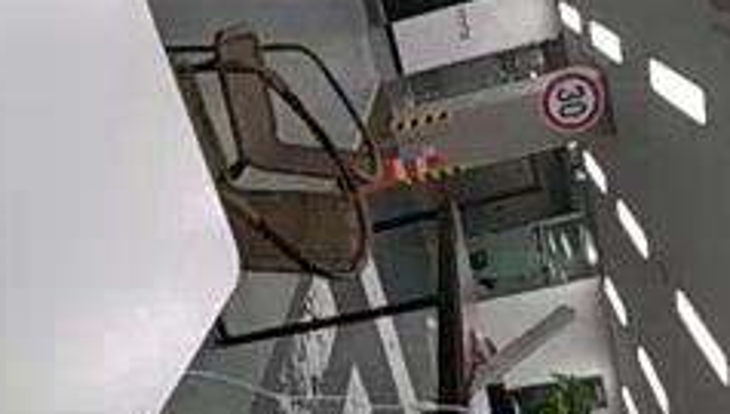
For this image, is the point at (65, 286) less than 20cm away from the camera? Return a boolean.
false

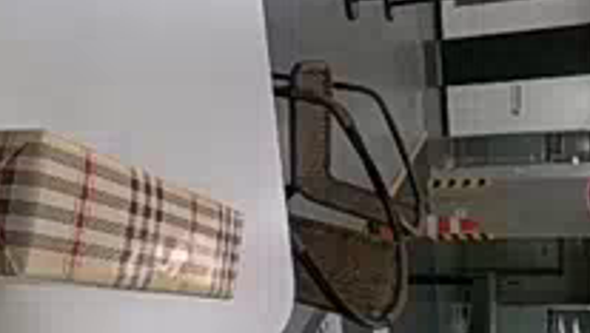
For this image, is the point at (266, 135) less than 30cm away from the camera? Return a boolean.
false

